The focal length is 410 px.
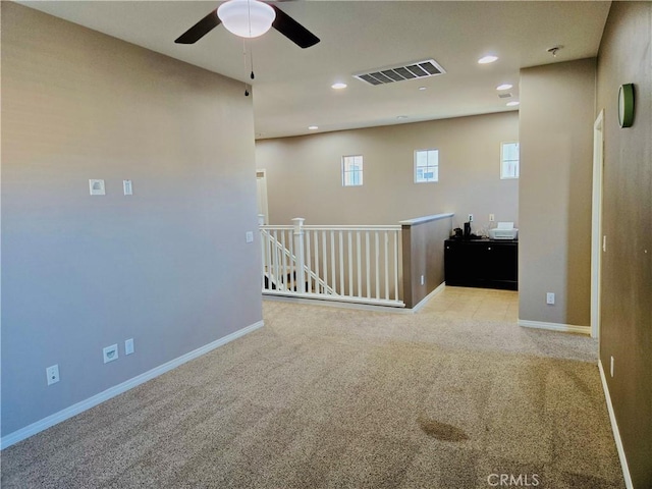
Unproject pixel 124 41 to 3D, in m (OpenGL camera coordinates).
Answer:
(-1.58, 1.59, -3.20)

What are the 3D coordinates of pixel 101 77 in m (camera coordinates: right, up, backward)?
(-1.68, 1.25, -3.05)

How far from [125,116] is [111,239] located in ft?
3.23

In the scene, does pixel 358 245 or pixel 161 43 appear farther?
pixel 358 245

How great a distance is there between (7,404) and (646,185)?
11.9 ft

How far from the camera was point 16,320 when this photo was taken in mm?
2570

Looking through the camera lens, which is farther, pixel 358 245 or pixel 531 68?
pixel 358 245

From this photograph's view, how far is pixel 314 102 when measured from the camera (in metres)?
5.42

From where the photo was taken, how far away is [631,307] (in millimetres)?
1932

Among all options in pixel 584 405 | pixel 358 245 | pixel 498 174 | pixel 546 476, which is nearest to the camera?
pixel 546 476

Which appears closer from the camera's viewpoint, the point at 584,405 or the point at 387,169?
the point at 584,405

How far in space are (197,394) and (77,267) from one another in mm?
1277

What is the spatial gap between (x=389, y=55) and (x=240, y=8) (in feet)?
6.57

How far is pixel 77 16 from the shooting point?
2.75 metres

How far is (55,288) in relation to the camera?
2777 mm

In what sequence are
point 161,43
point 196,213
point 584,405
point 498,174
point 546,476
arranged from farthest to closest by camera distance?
point 498,174
point 196,213
point 161,43
point 584,405
point 546,476

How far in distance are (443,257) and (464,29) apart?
13.3 ft

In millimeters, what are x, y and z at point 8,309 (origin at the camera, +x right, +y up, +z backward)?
(-1968, -401, -2529)

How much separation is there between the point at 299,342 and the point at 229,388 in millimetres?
1086

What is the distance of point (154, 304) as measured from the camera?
351cm

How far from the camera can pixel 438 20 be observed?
299 centimetres

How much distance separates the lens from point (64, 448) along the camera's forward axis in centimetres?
248

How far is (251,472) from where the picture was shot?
7.15ft
